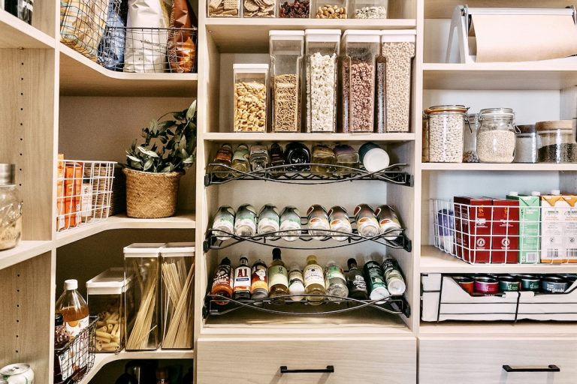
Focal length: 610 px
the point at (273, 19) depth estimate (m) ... 1.8
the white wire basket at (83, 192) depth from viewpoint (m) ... 1.6
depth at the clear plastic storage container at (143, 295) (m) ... 1.8
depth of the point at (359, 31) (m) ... 1.8
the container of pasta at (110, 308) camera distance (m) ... 1.8
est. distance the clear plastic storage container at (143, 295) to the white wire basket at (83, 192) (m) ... 0.4
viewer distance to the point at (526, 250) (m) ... 1.8
